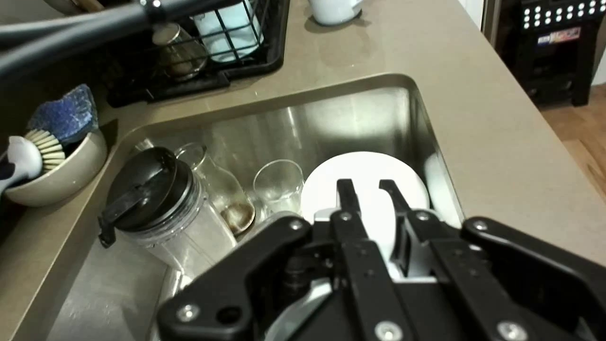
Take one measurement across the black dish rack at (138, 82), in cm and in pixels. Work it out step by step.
True size: about 29.2 cm
Edges: (101, 78), (285, 30)
Size in the image = sqrt((285 - 101)^2 + (78 - 30)^2) = 190 px
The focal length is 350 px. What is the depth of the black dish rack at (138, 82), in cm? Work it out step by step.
Depth = focal length * true size / size in the image = 350 * 29.2 / 190 = 53.8 cm
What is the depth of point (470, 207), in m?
0.276
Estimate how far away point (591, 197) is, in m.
0.255
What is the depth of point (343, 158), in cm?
49.3
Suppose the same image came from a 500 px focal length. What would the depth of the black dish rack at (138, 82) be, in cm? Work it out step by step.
Depth = focal length * true size / size in the image = 500 * 29.2 / 190 = 76.8 cm
